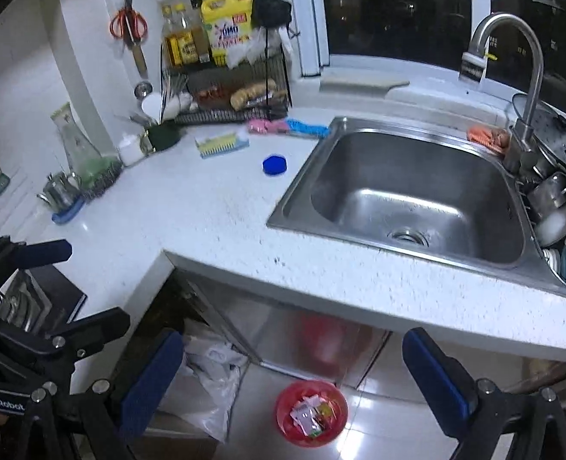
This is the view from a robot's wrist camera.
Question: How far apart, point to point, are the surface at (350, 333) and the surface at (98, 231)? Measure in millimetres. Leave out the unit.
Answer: 530

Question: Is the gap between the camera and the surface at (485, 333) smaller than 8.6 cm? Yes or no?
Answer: No.

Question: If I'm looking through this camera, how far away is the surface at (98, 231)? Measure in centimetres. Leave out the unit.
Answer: 45.4

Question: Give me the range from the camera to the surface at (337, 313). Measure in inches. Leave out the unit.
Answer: 11.9

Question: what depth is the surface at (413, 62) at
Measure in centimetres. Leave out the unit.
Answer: 54.6

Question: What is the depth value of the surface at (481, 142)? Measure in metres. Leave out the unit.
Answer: 0.469

